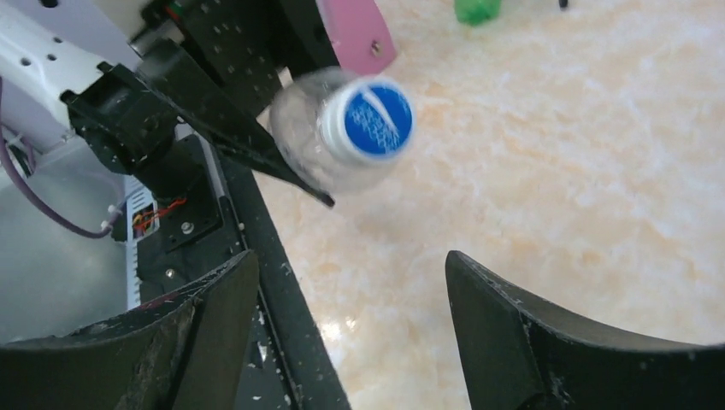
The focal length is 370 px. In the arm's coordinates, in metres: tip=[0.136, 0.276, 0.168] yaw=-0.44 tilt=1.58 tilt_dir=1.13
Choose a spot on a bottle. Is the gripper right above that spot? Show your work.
Bottle: pixel (340, 113)
Spot straight below the gripper: (412, 375)
Error right in the image ≈ 0.011 m (measured parallel to the ground, though from here the point appears left of the landing spot)
Error up in the image ≈ 0.022 m
Image right, in the arm's axes = (cos(yaw), sin(yaw)) = (cos(-0.44), sin(-0.44)) = (0.905, -0.426)
Image up, in the arm's axes = (-sin(yaw), cos(yaw)) = (0.426, 0.905)
Move = error right × image right + error up × image up = 0.011 × (0.905, -0.426) + 0.022 × (0.426, 0.905) = (0.019, 0.015) m
Goal = tip + move = (0.136, 0.276) + (0.019, 0.015) = (0.155, 0.291) m
Length of the move = √(0.019² + 0.015²) = 0.024 m
Lined up (within 0.02 m)? 0.024 ≥ 0.02, so no
